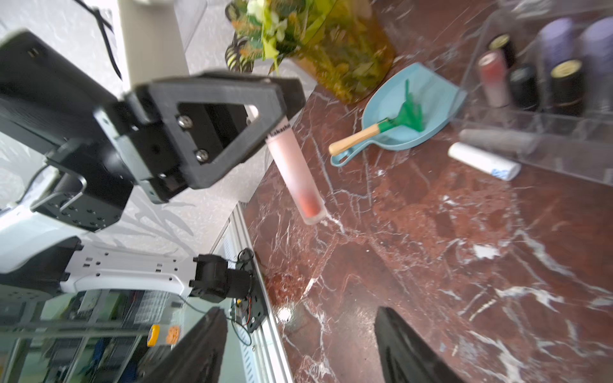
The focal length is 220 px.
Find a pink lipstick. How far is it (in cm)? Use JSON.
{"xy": [295, 169], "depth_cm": 14.0}
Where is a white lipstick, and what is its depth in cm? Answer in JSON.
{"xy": [482, 160], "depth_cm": 24.4}
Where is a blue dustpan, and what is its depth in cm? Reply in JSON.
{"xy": [431, 96], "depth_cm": 33.6}
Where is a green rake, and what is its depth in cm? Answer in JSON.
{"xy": [403, 116], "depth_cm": 34.9}
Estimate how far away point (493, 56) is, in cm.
20.5
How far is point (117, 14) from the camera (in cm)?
12.6
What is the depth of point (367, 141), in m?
0.37
